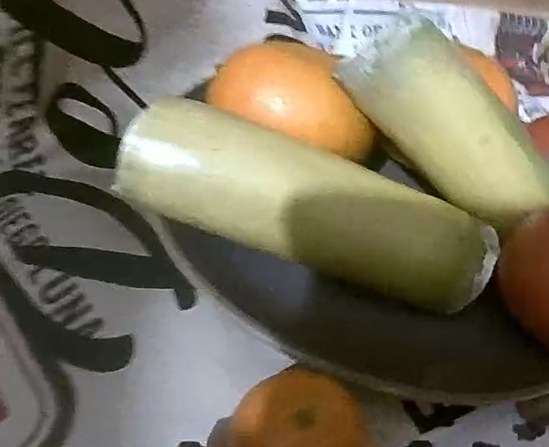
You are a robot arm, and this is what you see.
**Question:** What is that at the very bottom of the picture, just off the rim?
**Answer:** An orange citrus fruit

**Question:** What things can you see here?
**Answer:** There are two pale green cylindrical pieces, several orange fruits and some reddish round items at the right edge, with a dark plate and a printed covering beneath.

**Question:** the dark plate located at (392, 362) further than 85mm from cam
(Y/N)
**Answer:** Y

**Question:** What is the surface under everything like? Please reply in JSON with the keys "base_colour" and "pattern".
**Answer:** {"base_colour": "light grey or white", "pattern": "dark printed lettering and swirls"}

**Question:** distance from camera to the spot at pixel (318, 60)?
**Answer:** 177mm

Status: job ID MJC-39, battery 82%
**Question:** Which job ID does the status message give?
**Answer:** The job ID is MJC-39.

